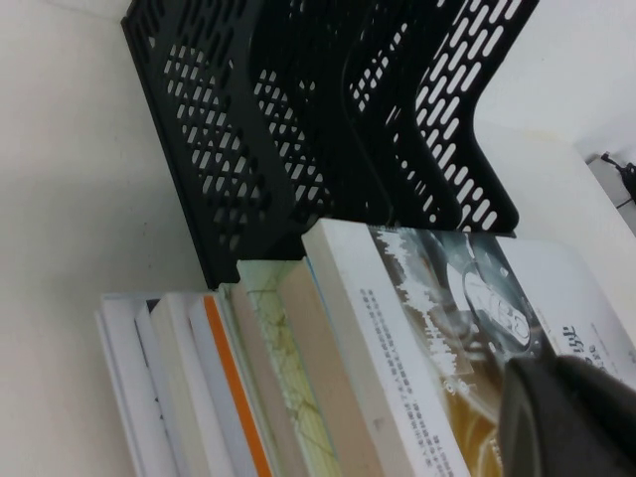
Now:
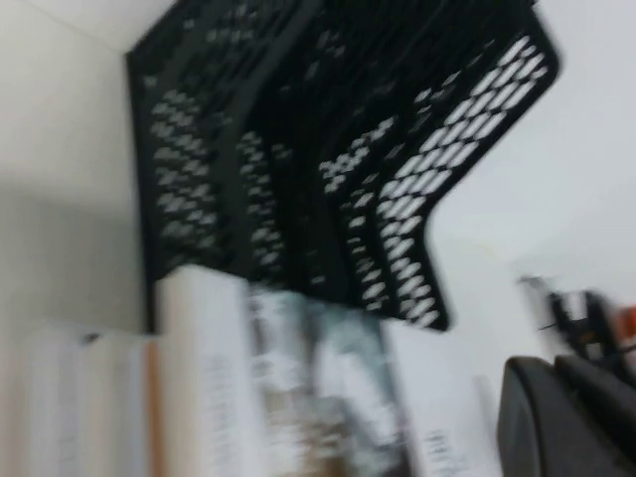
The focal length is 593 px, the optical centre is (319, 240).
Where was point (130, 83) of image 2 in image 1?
[135, 50]
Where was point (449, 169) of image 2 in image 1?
[479, 61]
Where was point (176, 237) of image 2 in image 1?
[214, 191]
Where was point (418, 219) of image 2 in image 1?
[456, 122]
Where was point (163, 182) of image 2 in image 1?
[189, 140]
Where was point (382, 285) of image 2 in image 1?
[430, 198]
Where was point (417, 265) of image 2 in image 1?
[465, 170]
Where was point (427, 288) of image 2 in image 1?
[480, 191]
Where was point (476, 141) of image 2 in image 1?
[502, 25]
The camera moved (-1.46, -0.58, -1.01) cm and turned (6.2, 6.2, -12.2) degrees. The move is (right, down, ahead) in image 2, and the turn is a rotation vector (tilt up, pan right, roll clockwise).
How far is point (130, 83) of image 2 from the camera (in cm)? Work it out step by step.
Same point in image 1: (135, 50)
Lens distortion: small
With the camera's turn undone = (135, 50) rotated by (-6.2, -6.2, 12.2) degrees = (108, 72)
Shift in x = 108 - 130 = -22 px
Pixels from centre = 108 - 319 = -211 px
Depth = (focal length · move right - pixels from centre · move ahead) / shift = (593 · (-1.46) - (-211) · (-1.01)) / (-22) = (-865.78 - 213.11) / (-22) = -1078.89 / (-22) = 49.0 cm
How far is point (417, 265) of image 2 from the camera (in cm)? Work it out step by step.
Same point in image 1: (465, 170)
Lens distortion: small
With the camera's turn undone = (465, 170) rotated by (-6.2, -6.2, 12.2) degrees = (403, 260)
Shift in x = 403 - 417 = -14 px
Pixels from centre = 403 - 319 = 84 px
Depth = (focal length · move right - pixels from centre · move ahead) / shift = (593 · (-1.46) - 84 · (-1.01)) / (-14) = (-865.78 - (-84.84)) / (-14) = -780.94 / (-14) = 55.8 cm
